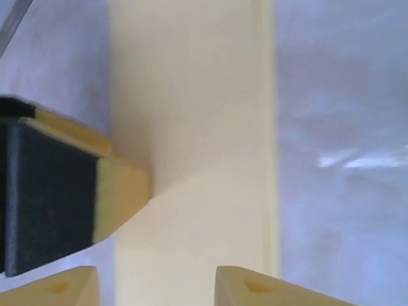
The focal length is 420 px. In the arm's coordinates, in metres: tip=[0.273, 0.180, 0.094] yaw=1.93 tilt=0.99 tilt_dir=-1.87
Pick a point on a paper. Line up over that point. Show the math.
Paper: pixel (198, 82)
Where the gripper would land: (342, 240)
Gap right in the picture ≈ -0.068 m
Gap up in the picture ≈ 0.067 m
Picture right, in the arm's axes = (cos(yaw), sin(yaw)) = (cos(1.93), sin(1.93)) = (-0.352, 0.936)
Picture up, in the arm's axes = (-sin(yaw), cos(yaw)) = (-0.936, -0.352)
Move = gap right × picture right + gap up × picture up = -0.068 × (-0.352, 0.936) + 0.067 × (-0.936, -0.352) = (-0.039, -0.087) m
Goal = tip + move = (0.273, 0.180) + (-0.039, -0.087) = (0.234, 0.093) m
Distance to move = √((-0.039)² + (-0.087)²) = 0.095 m
Lined up to begin with (within 0.02 m)? 0.095 ≥ 0.02, so no
